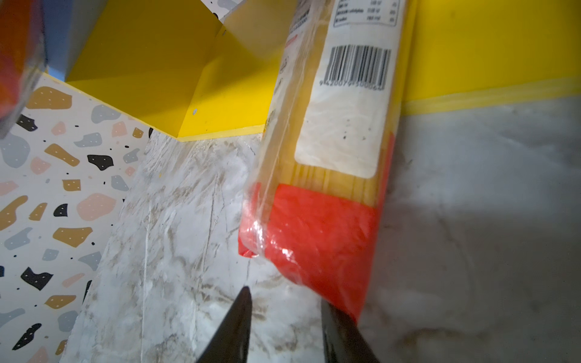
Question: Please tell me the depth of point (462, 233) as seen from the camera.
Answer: 8.3 centimetres.

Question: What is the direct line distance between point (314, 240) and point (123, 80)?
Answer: 30.4 centimetres.

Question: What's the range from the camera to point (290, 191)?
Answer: 8.6 centimetres.

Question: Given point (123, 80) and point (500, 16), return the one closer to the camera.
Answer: Point (500, 16).

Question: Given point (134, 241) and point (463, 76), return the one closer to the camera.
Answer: Point (463, 76).

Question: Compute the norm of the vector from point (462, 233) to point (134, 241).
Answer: 39.1 centimetres.

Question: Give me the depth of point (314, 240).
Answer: 7.9 centimetres.

